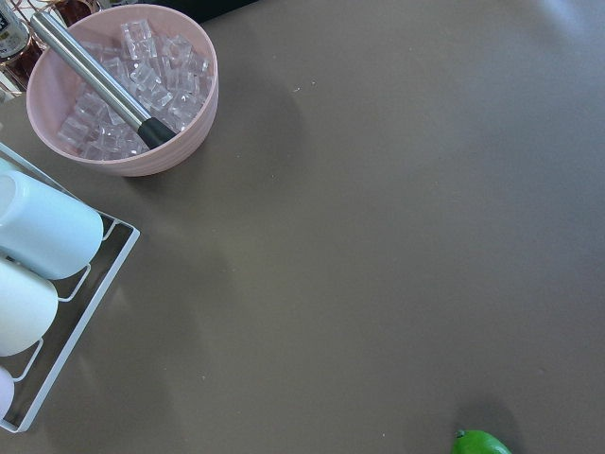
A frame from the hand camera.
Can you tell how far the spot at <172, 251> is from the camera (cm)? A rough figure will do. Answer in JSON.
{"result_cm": 48}

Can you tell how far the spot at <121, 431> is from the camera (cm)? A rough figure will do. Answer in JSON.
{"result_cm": 42}

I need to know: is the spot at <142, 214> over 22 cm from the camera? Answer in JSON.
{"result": true}

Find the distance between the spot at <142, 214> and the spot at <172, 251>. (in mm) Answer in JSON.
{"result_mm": 59}

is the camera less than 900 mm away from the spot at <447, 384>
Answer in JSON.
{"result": true}

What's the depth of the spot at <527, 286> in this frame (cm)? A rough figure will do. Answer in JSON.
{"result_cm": 44}

